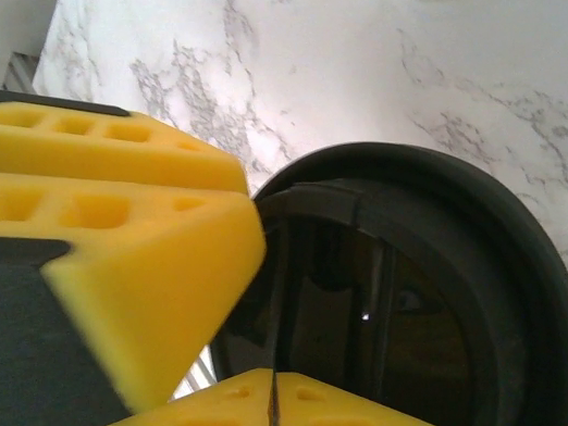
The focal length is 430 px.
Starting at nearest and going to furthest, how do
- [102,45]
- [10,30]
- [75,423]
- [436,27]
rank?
[75,423]
[436,27]
[102,45]
[10,30]

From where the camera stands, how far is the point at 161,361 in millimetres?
66

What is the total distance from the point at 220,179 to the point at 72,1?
0.417m

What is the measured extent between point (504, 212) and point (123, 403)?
80 mm

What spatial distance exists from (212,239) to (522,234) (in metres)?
0.062

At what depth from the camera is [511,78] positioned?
0.178 meters

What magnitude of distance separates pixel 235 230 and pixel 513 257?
0.058 m

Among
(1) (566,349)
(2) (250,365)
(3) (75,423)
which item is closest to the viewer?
(3) (75,423)

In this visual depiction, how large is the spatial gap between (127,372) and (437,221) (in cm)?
6.5

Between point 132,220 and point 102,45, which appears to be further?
point 102,45

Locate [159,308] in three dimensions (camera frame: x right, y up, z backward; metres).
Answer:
(-0.019, -0.014, -0.063)

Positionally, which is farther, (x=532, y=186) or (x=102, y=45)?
(x=102, y=45)

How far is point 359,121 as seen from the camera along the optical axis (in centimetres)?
22.0

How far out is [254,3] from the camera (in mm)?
266

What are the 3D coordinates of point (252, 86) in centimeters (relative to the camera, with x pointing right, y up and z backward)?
(-1.9, 7.8, -26.5)

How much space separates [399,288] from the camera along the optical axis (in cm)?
9.3

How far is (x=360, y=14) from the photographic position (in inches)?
8.69

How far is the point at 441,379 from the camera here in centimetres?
9.1

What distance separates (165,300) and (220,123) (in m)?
0.232

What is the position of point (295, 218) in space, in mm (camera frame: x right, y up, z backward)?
(3, -1, -101)

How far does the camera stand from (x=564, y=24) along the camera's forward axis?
0.168 metres

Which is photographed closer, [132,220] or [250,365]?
[132,220]

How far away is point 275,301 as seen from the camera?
0.106 m
